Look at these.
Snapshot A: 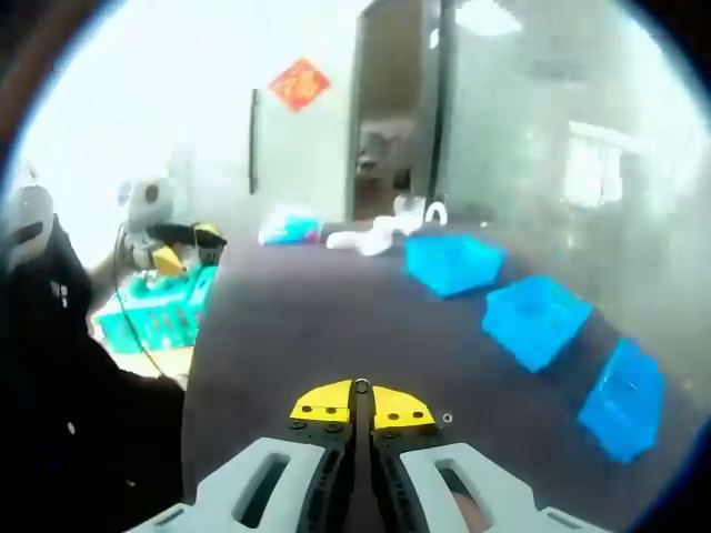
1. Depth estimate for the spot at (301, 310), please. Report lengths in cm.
About 31.1 centimetres
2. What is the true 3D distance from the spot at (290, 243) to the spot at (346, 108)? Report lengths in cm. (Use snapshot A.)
About 137.9 centimetres
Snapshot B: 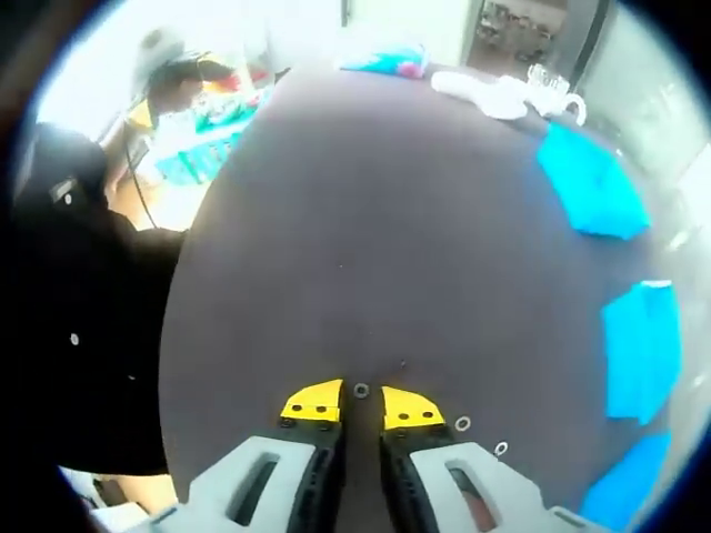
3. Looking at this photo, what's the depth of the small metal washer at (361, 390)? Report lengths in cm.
About 12.0 centimetres
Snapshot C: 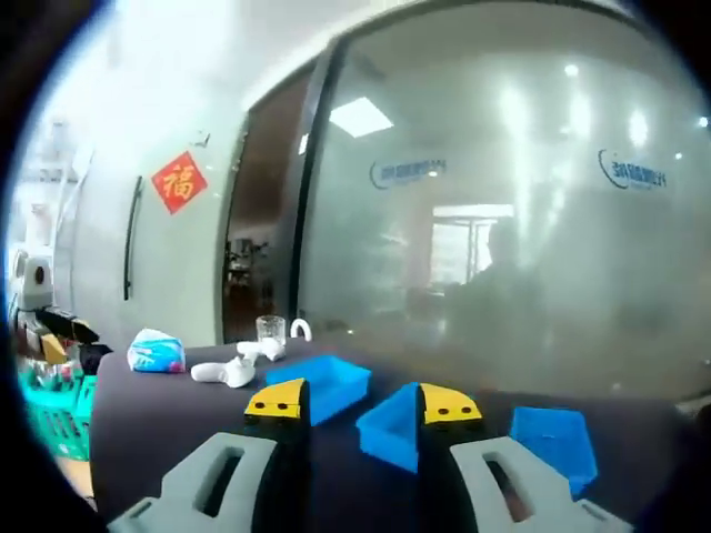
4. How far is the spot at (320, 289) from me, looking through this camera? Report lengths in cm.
About 79.4 centimetres
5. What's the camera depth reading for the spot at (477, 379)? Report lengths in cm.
About 48.2 centimetres
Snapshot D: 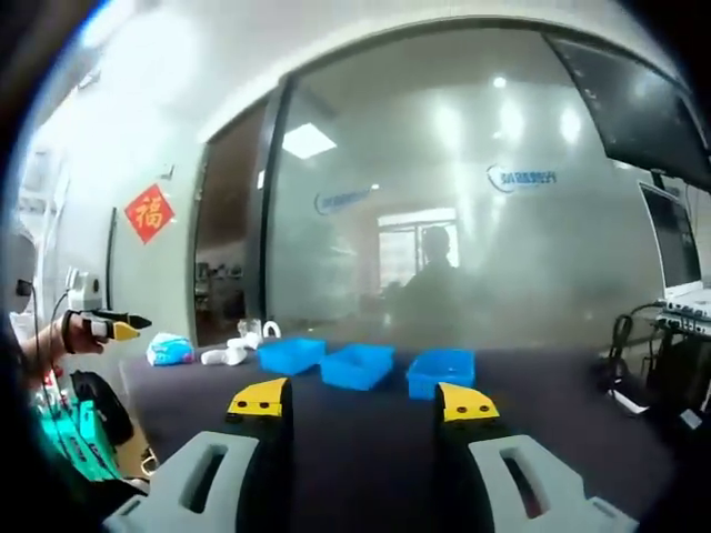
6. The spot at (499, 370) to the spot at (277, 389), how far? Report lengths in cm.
About 53.2 centimetres
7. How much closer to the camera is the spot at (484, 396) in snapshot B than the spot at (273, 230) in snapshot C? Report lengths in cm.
100.0 centimetres
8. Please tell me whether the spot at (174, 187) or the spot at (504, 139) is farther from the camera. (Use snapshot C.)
The spot at (174, 187)
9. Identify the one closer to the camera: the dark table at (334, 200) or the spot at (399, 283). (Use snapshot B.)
The spot at (399, 283)
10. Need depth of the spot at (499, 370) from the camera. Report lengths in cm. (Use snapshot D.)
About 45.3 centimetres
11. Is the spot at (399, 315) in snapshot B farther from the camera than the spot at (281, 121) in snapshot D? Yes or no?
No
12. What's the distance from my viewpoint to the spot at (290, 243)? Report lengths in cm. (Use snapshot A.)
About 51.3 centimetres
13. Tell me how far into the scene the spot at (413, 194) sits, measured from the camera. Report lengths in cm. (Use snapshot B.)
About 17.0 centimetres
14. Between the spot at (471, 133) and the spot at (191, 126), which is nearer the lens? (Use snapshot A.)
The spot at (471, 133)
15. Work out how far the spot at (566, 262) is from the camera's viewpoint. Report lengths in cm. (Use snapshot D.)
About 52.4 centimetres
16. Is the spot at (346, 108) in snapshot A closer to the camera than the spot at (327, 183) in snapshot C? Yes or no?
No
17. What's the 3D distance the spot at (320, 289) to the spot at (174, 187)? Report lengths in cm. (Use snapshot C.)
About 132.8 centimetres
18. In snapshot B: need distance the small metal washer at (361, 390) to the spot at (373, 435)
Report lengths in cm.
About 2.9 centimetres
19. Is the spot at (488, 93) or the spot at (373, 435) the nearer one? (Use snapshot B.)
The spot at (373, 435)
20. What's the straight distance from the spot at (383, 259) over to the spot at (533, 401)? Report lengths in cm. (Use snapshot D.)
About 60.6 centimetres
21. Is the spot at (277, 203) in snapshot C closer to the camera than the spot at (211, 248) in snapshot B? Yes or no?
No
